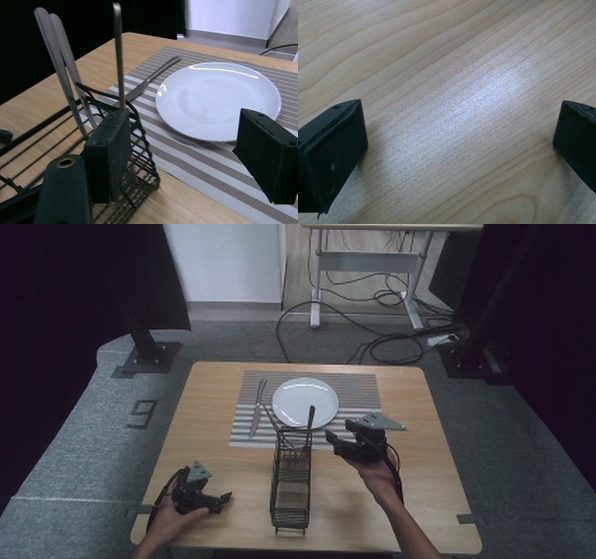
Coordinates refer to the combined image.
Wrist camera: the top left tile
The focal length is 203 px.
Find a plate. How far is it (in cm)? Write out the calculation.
Position in the image: (218, 98)
Edge pixels: (156, 102), (281, 102)
Apparent span = 281 - 156 = 125 px
Actual span ≈ 19.7 cm
Distance from the camera = focal length * actual span / apparent span = 203 * 19.7 / 125 = 32.0 cm
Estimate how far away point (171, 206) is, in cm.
23.5
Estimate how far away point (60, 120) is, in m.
0.372
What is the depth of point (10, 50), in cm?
100.8
